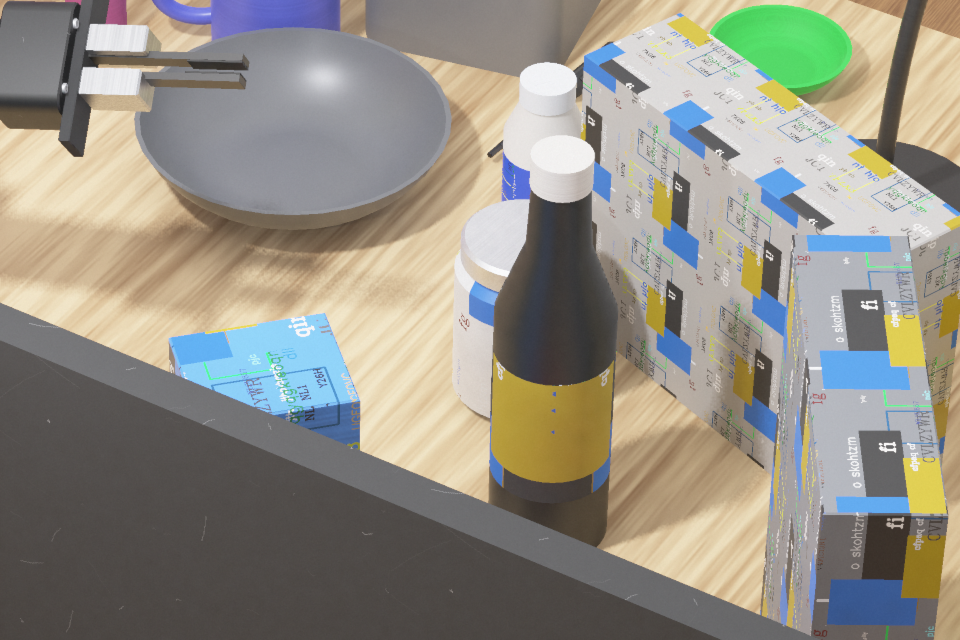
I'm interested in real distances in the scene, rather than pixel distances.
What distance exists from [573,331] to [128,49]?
0.26m

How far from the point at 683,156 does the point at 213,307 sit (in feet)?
0.96

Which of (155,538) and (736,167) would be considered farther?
(736,167)

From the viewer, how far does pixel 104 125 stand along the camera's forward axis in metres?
2.38

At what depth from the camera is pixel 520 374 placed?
2.04m

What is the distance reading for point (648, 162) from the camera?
2143 mm

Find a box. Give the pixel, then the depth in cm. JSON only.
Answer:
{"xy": [854, 450], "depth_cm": 180.7}

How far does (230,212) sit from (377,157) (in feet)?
0.40

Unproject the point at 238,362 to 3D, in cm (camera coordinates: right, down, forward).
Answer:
(-10.8, 1.9, 189.6)

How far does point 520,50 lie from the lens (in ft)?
7.93

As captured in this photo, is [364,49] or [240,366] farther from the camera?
[364,49]

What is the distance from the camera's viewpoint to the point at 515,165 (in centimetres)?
225.4

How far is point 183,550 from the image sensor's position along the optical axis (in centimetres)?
174.5

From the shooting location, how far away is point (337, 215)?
226.8 cm

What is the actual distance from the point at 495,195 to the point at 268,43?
16.2 centimetres

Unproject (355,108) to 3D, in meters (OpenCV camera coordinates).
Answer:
(-0.070, -0.119, 2.383)

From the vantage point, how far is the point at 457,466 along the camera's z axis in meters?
2.16

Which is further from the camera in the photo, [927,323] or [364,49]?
[364,49]
